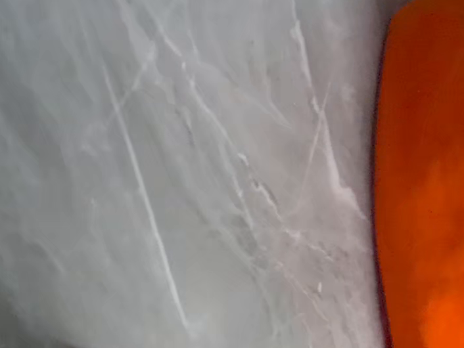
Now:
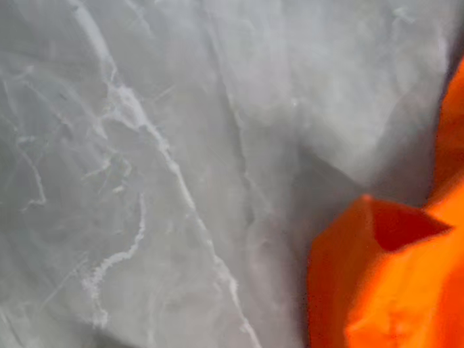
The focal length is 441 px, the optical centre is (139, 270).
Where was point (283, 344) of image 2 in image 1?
[331, 81]
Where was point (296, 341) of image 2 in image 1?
[345, 84]
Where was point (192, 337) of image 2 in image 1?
[234, 12]
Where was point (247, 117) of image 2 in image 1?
out of view
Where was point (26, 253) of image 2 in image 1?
out of view
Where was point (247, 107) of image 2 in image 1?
out of view
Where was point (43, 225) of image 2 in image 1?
out of view
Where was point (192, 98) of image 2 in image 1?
out of view
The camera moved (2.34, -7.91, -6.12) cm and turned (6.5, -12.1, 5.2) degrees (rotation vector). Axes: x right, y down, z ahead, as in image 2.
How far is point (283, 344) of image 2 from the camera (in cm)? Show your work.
Match in image 1: (331, 81)
Lens distortion: small, but non-square pixels can throw off triangulation
Depth by eye ≈ 19.4 cm
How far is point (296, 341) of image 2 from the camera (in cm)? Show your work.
Match in image 1: (345, 84)
Lens distortion: small, but non-square pixels can throw off triangulation
Depth by eye ≈ 19.7 cm
